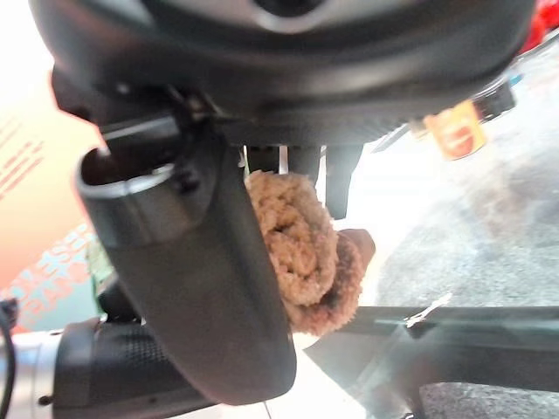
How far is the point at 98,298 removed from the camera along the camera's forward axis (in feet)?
0.575

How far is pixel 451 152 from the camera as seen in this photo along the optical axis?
458 millimetres

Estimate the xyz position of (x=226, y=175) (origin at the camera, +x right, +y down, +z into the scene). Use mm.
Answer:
(-13, -11, 66)

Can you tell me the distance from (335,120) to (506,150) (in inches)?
18.82

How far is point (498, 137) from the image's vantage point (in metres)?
0.430

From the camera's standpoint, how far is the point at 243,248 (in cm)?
7.2

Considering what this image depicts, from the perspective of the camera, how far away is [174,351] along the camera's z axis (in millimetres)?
82

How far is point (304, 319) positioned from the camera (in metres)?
0.101

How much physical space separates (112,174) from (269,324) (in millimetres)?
64

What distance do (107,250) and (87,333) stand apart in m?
0.149

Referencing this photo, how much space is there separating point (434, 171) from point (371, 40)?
496 mm

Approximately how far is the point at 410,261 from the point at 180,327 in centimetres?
34.0

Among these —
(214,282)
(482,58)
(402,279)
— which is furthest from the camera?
(402,279)

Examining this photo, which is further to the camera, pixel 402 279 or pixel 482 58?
pixel 402 279

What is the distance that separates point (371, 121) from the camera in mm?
61

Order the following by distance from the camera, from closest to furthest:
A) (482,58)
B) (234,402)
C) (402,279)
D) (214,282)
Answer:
(482,58) < (214,282) < (234,402) < (402,279)

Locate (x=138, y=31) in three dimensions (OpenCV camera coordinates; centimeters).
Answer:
(-2.3, -3.1, 4.4)

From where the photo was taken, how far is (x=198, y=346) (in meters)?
0.082

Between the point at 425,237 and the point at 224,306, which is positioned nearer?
the point at 224,306

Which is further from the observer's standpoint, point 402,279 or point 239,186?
point 402,279

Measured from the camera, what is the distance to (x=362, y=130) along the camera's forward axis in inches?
2.64

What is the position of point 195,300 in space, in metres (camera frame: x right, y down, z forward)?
(-0.023, 0.022, 0.072)

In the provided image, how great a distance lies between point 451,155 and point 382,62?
0.509 m
